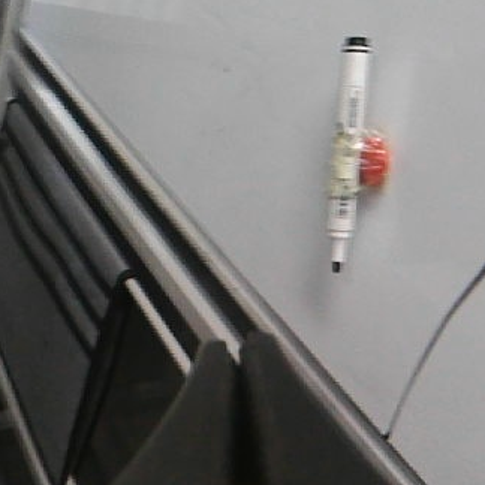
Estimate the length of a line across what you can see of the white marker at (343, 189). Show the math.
True size ≈ 13.5 cm
Opposite edges: (336, 272), (357, 37)
Apparent size = √((357 − 336)² + (272 − 37)²) = 236 px
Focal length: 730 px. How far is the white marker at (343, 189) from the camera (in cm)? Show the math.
Distance from the camera = focal length × true size / apparent size = 730 × 13.5 / 236 = 41.8 cm
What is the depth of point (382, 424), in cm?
42.0
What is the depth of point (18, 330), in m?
0.902
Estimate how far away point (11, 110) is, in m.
0.942
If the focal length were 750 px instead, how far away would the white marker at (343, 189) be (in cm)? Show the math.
Distance from the camera = focal length × true size / apparent size = 750 × 13.5 / 236 = 42.9 cm
